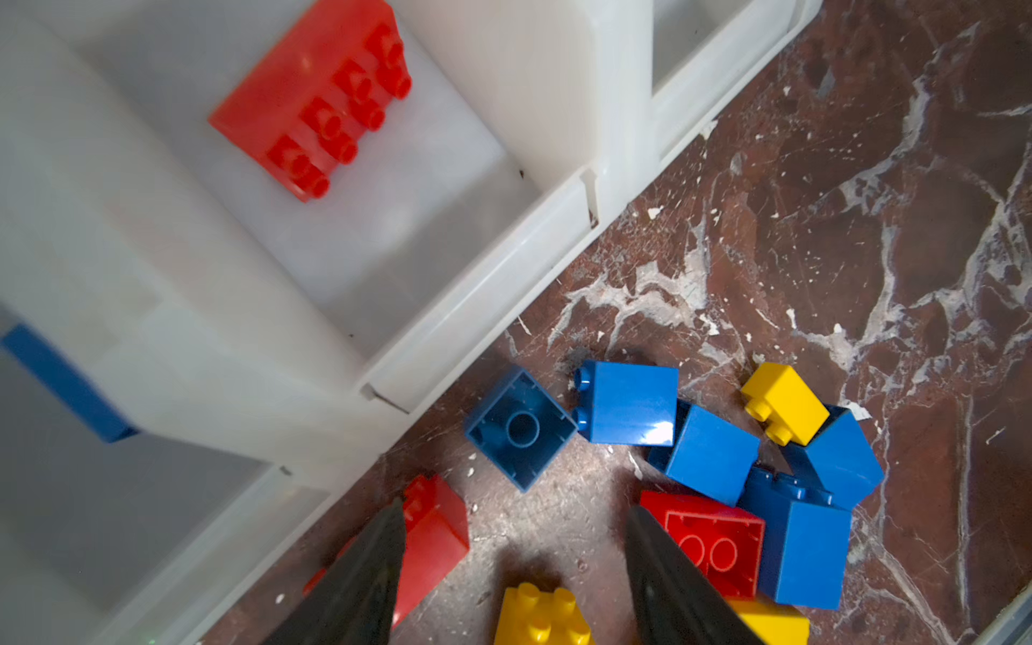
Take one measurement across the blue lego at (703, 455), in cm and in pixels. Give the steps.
True size ≈ 3.1 cm
Edge pixels: (688, 486), (723, 420)
Size in the image = √((723 − 688)² + (486 − 420)²) = 75 px
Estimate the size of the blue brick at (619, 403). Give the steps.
True size ≈ 4.1 cm
Edge pixels: (579, 400), (675, 409)
Size in the image = √((675 − 579)² + (409 − 400)²) = 96 px
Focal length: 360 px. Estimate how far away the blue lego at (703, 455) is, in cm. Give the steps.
Distance = focal length × true size / size in the image = 360 × 3.1 / 75 = 14.9 cm
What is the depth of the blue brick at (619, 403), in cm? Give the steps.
Distance = focal length × true size / size in the image = 360 × 4.1 / 96 = 15.4 cm
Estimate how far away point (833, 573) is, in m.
0.151
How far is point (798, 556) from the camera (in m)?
0.148
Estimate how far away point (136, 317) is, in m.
0.066
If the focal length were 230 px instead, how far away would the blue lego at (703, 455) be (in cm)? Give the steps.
Distance = focal length × true size / size in the image = 230 × 3.1 / 75 = 9.5 cm
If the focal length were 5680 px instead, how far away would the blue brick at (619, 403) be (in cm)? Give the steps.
Distance = focal length × true size / size in the image = 5680 × 4.1 / 96 = 242.6 cm
